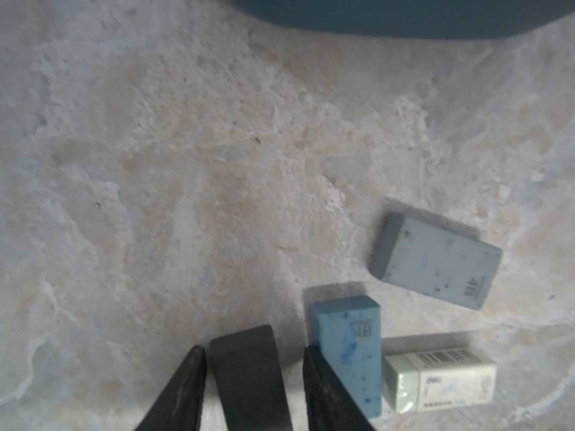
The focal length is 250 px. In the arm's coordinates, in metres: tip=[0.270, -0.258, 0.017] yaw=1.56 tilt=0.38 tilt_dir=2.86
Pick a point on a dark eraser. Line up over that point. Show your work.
Dark eraser: pixel (248, 387)
Going straight down, the gripper lands at: (256, 354)
Gap right in the image: about -0.004 m
Gap up in the image: about -0.009 m
Image right, in the arm's axes = (cos(yaw), sin(yaw)) = (cos(1.56), sin(1.56)) = (0.011, 1.000)
Image up, in the arm's axes = (-sin(yaw), cos(yaw)) = (-1.000, 0.011)
Move = gap right * image right + gap up * image up = -0.004 * (0.011, 1.000) + (-0.009) * (-1.000, 0.011) = (0.009, -0.004) m
New position = tip + move = (0.270, -0.258) + (0.009, -0.004) = (0.279, -0.262) m
Distance to move = sqrt(0.009^2 + (-0.004)^2) = 0.010 m
Already lined up (within 0.02 m)? 0.010 < 0.02, so yes
